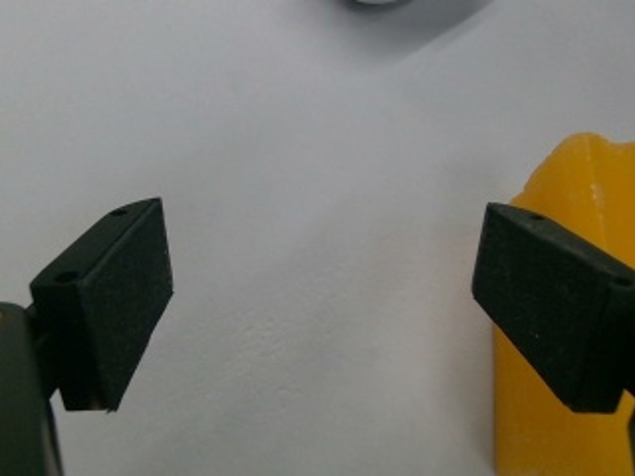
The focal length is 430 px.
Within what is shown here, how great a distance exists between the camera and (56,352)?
2.80 inches

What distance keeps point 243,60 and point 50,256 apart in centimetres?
14.7

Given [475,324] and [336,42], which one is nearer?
[475,324]

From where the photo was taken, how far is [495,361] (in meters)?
0.174

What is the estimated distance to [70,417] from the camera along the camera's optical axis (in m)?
0.153

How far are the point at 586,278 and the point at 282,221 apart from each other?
0.138 metres

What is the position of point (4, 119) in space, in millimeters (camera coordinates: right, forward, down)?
(-162, 213, -61)

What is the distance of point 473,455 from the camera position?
0.521ft

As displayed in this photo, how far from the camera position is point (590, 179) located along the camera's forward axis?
0.140 m

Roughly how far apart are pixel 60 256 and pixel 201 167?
5.44 inches

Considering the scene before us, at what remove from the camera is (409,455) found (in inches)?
6.18

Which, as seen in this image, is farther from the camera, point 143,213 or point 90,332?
point 143,213

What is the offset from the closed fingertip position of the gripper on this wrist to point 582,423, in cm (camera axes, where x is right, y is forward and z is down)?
(6.6, 0.5, 4.7)

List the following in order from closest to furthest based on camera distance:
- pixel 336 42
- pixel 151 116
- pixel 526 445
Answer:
1. pixel 526 445
2. pixel 151 116
3. pixel 336 42

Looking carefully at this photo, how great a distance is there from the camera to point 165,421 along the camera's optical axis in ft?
0.508

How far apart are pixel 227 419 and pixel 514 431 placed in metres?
0.100

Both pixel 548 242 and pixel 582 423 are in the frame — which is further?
pixel 582 423

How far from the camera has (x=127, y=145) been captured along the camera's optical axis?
211mm

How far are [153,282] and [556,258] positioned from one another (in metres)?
0.083

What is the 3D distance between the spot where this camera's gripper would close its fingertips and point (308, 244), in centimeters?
8.2

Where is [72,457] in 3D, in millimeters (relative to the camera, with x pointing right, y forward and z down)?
(-87, 147, 78)

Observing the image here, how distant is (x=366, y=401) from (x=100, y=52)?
235mm

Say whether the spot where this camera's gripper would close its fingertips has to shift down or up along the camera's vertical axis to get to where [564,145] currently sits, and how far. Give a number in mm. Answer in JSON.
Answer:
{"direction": "up", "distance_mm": 34}

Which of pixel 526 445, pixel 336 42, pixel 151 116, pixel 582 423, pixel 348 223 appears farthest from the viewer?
pixel 336 42

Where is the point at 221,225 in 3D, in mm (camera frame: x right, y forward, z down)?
(-44, 195, -6)

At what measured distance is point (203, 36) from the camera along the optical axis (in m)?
0.252

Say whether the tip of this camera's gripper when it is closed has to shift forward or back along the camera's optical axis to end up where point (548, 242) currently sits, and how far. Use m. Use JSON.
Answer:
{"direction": "back", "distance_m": 0.027}
